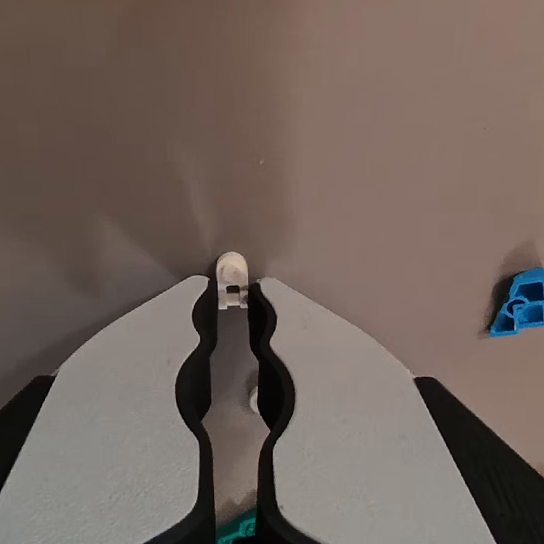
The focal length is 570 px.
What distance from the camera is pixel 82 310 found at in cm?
14.5

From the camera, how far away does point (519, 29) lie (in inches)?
5.28

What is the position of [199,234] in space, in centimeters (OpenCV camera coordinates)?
(-1.9, -0.9, 14.2)

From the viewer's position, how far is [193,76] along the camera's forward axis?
0.129 meters

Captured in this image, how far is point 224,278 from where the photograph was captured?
14.2 centimetres

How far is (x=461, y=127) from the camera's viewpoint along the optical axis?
5.51 inches

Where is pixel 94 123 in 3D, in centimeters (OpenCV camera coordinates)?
(-4.1, -3.3, 13.0)

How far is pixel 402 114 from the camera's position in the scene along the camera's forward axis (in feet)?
0.451

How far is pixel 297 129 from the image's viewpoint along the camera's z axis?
5.34 inches

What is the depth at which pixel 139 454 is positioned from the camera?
0.077 meters

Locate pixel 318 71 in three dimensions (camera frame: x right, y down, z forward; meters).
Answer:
(0.010, -0.044, 0.132)

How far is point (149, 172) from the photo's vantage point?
135 millimetres
